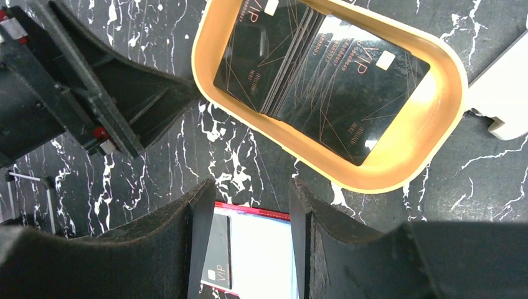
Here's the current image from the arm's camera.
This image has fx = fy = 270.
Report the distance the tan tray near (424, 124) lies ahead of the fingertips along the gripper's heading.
around 0.051 metres
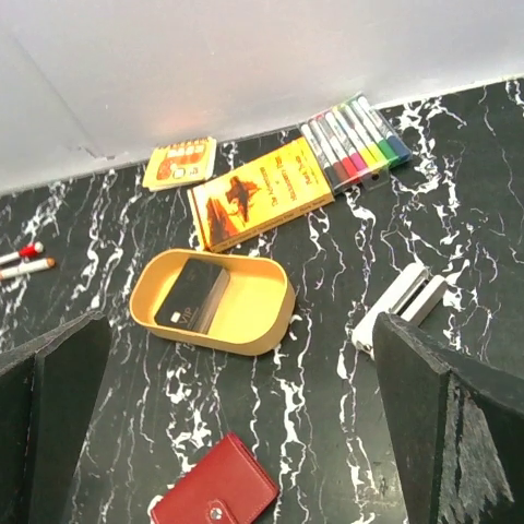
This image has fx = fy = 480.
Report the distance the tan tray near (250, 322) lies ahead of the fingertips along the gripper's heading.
around 0.207 metres
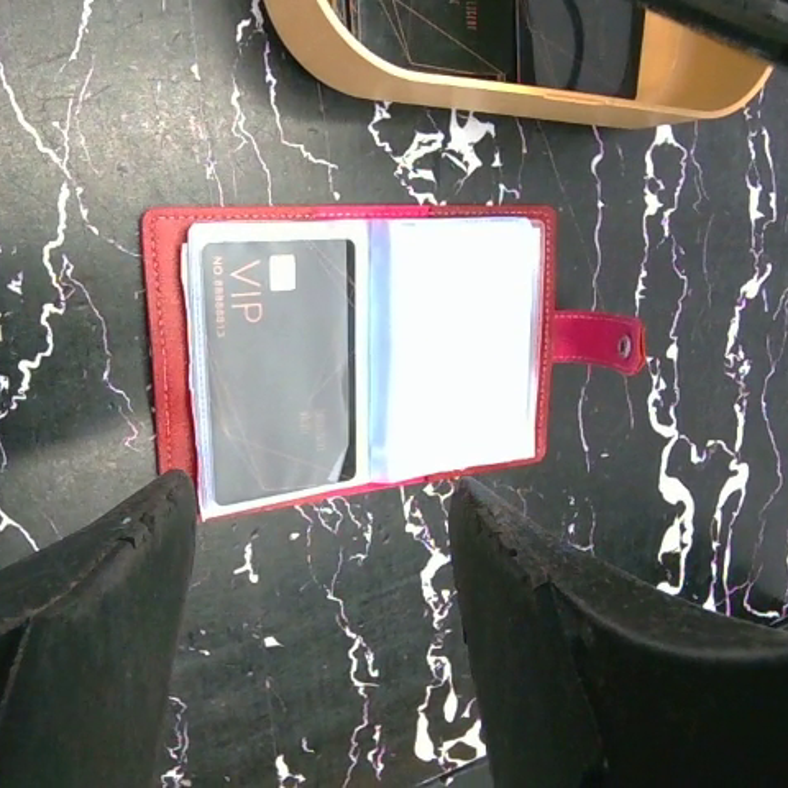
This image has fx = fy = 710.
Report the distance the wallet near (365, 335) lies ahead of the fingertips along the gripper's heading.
around 0.093 metres
